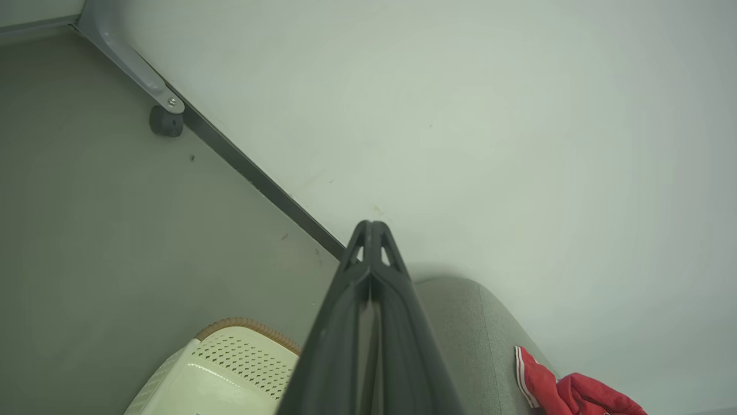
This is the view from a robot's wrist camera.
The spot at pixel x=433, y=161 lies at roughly 59 cm from the camera.
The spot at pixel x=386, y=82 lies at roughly 51 cm from the camera.
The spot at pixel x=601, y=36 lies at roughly 41 cm from the camera.
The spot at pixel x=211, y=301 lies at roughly 51 cm from the camera.
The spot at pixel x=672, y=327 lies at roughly 81 cm from the camera.
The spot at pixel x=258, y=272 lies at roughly 61 cm from the camera.
